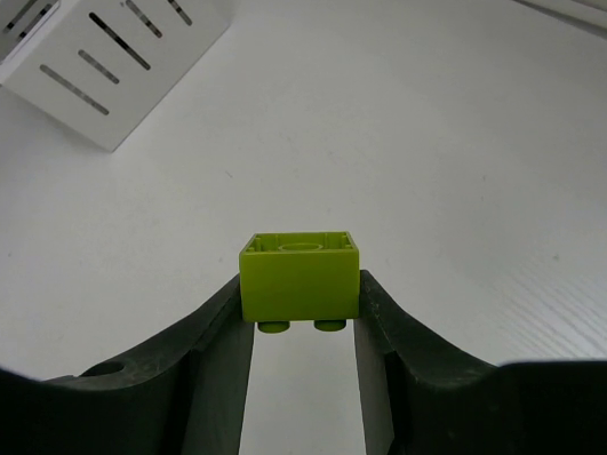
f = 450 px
Estimate depth: the yellow-green brick @ column 300, row 277.
(1) 336 mm
(2) 202 mm
(3) 73 mm
(4) 122 mm
(4) 122 mm
Estimate depth: the white bin @ column 102, row 48.
(1) 247 mm
(2) 415 mm
(3) 147 mm
(2) 415 mm
Estimate depth: the spot at pixel column 442, row 112.
(1) 364 mm
(2) 187 mm
(3) 96 mm
(1) 364 mm
Estimate depth: the spot at pixel column 434, row 288.
(1) 151 mm
(2) 323 mm
(2) 323 mm
Estimate depth: the spot at pixel column 368, row 153.
(1) 750 mm
(2) 377 mm
(3) 1494 mm
(2) 377 mm
Estimate depth: the spot at pixel column 261, row 423.
(1) 340 mm
(2) 1328 mm
(3) 672 mm
(1) 340 mm
